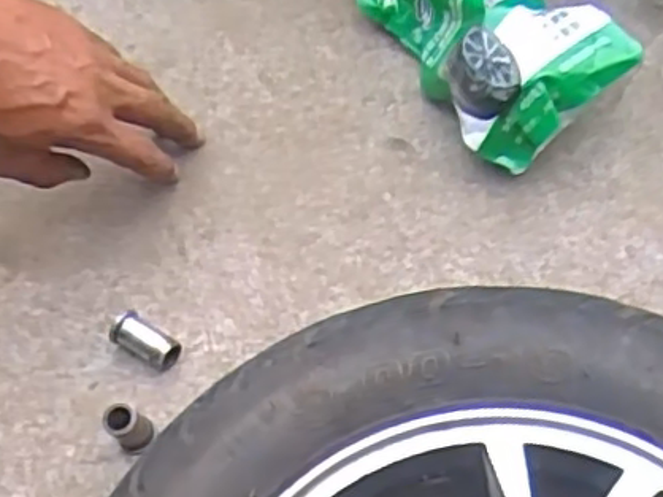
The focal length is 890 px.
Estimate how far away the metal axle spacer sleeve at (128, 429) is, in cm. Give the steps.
Opposite edges: (111, 405), (146, 447)
Actual span ≈ 2.9 cm
Span in pixels = √((146 − 111)² + (447 − 405)²) = 55 px
Distance = focal length × actual span ÷ span in pixels = 890 × 2.9 ÷ 55 = 46.9 cm
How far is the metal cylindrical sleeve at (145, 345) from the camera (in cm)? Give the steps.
Opposite edges: (114, 320), (175, 363)
Actual span ≈ 4.3 cm
Span in pixels = √((175 − 114)² + (363 − 320)²) = 75 px
Distance = focal length × actual span ÷ span in pixels = 890 × 4.3 ÷ 75 = 51.0 cm
